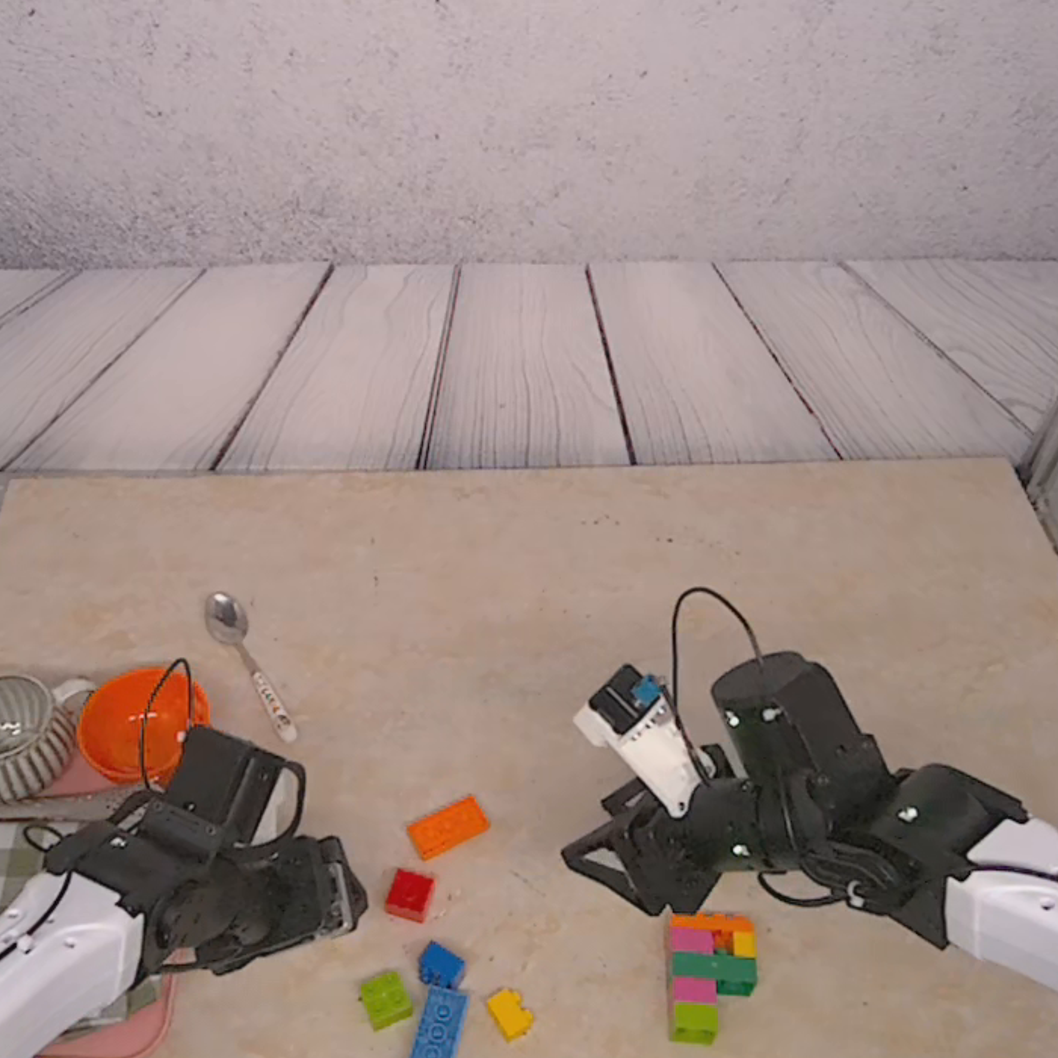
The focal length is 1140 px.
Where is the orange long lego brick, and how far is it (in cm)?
(463, 821), 96.8 cm
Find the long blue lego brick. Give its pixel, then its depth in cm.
(442, 1019), 84.7 cm
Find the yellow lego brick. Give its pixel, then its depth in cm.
(513, 1020), 85.6 cm
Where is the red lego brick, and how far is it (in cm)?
(410, 894), 91.3 cm
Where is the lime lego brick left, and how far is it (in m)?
(387, 999), 0.859 m
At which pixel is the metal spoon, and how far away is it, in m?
(225, 612), 1.095 m
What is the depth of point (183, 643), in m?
1.100
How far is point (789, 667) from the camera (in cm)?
64.4
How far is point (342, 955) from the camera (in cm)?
90.2
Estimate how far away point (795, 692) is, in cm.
61.6
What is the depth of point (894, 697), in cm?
105.2
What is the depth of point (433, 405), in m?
1.209
